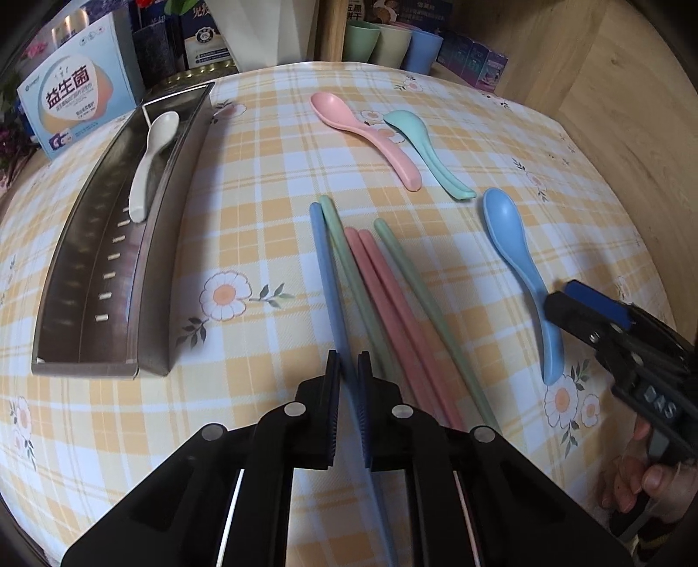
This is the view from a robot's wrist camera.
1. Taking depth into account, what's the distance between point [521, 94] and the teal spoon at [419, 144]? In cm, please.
46.5 centimetres
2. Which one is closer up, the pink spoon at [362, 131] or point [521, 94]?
the pink spoon at [362, 131]
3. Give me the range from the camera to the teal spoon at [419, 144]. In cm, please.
21.4 centimetres
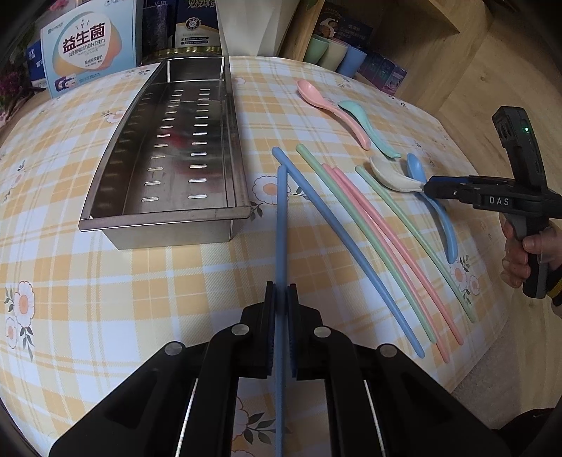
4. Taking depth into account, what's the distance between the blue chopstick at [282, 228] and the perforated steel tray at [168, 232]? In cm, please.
7.8 centimetres
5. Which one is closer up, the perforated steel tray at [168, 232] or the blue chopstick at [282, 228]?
the perforated steel tray
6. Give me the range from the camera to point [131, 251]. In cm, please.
11.9 centimetres
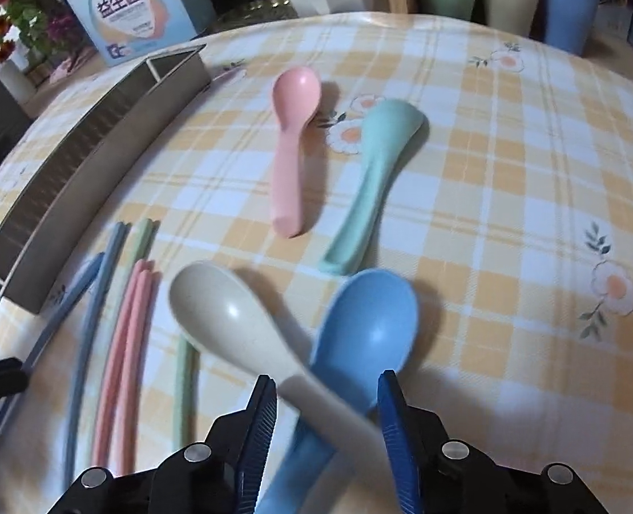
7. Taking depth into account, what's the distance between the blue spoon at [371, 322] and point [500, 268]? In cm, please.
6.9 centimetres
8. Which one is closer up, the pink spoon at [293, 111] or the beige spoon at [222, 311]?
the beige spoon
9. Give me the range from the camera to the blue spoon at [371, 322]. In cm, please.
14.0 centimetres
